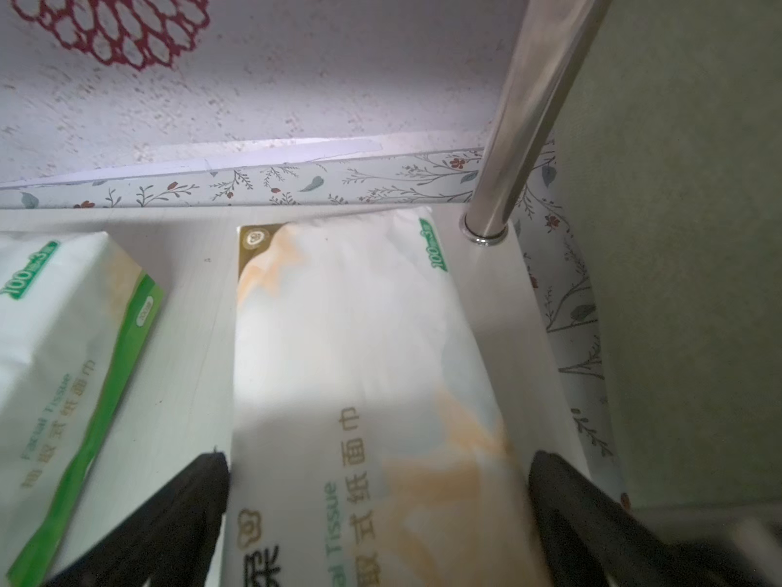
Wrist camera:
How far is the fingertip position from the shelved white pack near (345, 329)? around 4.2 cm
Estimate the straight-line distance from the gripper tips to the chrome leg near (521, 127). around 14.9 cm
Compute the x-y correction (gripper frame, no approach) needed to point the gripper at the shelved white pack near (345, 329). 1.2 cm left, then 2.7 cm up
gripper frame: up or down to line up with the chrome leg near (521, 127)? up
